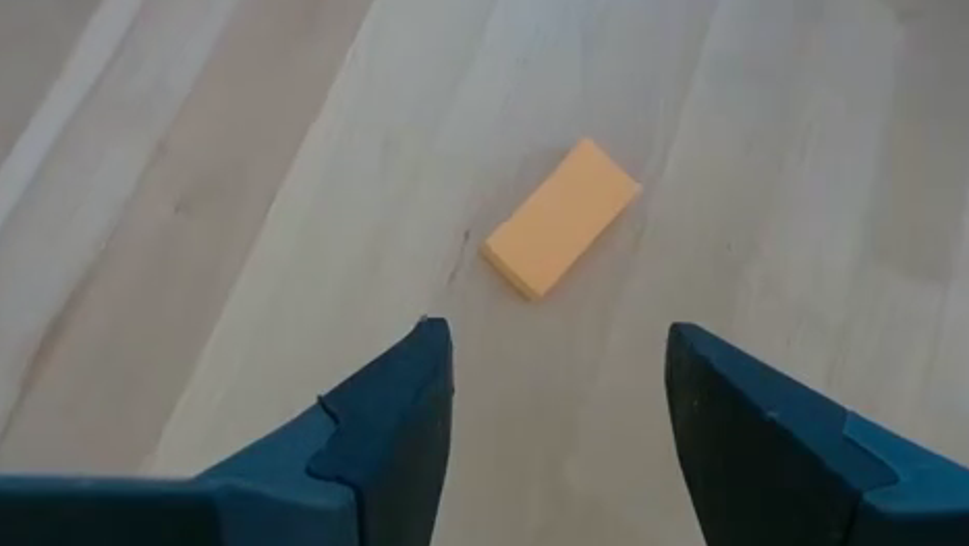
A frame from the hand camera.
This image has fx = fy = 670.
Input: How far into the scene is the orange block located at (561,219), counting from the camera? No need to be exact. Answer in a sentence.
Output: The orange block located at (561,219) has a depth from the camera of 26 cm.
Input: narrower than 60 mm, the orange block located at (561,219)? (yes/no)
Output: Yes
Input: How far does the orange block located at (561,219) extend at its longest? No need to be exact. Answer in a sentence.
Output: The maximum extent of the orange block located at (561,219) is roughly 7 cm.
